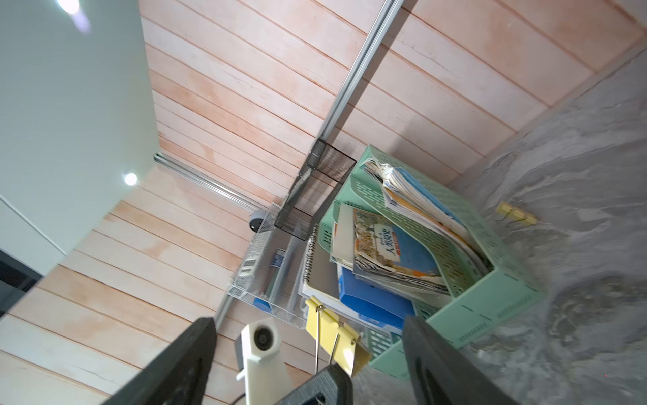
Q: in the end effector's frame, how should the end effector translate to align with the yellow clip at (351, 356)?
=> right: 1.0 in, down: 2.4 in
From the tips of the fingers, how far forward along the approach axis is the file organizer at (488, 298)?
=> 7.3 in
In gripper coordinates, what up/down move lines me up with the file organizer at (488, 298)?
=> down: 7.6 in
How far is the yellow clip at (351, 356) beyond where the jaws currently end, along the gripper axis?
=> 1.0 in
